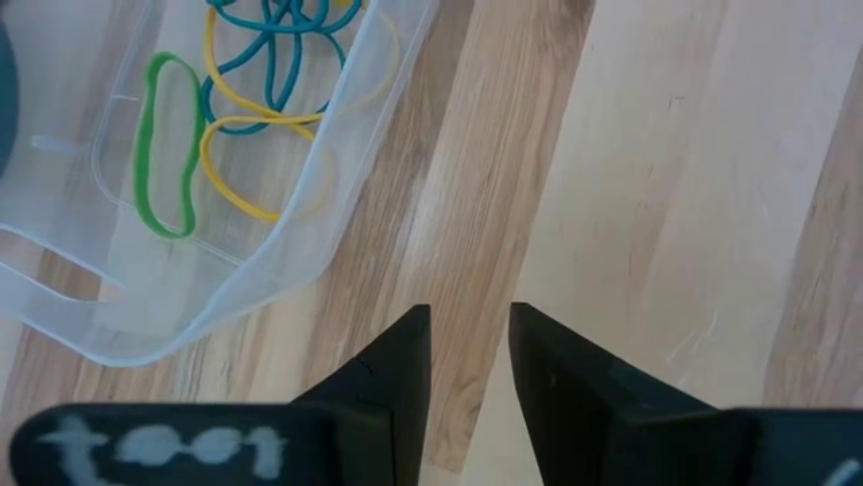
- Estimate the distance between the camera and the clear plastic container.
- 19.6 centimeters.
